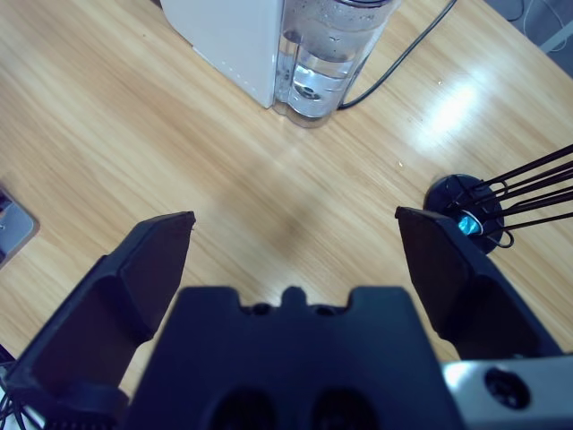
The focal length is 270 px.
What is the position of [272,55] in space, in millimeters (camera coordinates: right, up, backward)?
(-20, 164, -255)

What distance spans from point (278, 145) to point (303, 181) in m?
0.055

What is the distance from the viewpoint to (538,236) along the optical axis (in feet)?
1.185

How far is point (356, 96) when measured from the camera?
360 millimetres

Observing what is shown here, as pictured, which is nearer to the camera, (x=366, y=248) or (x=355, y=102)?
(x=366, y=248)

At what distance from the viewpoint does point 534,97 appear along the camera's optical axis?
40.7 centimetres

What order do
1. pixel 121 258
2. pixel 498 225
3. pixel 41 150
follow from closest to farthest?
1. pixel 121 258
2. pixel 41 150
3. pixel 498 225

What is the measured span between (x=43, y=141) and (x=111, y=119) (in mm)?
77

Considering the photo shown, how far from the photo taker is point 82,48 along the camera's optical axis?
0.319 metres

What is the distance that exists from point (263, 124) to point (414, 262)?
11.23 inches

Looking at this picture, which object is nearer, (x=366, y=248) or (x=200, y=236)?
(x=200, y=236)

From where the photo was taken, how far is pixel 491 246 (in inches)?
13.27

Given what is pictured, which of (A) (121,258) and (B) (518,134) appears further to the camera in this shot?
(B) (518,134)

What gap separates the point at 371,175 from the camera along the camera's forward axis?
34.3 centimetres

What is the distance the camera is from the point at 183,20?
11.99 inches

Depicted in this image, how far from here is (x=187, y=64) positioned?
33.5 centimetres

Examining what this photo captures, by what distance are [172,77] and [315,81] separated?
0.620 feet

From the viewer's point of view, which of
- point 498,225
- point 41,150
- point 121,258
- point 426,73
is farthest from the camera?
point 426,73

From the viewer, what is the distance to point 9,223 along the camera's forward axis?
10.38 inches

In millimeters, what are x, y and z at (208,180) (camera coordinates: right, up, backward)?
(-100, 54, -311)

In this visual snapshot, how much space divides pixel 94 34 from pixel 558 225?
0.673 meters

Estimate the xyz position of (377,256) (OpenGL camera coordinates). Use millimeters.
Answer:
(102, -36, -323)
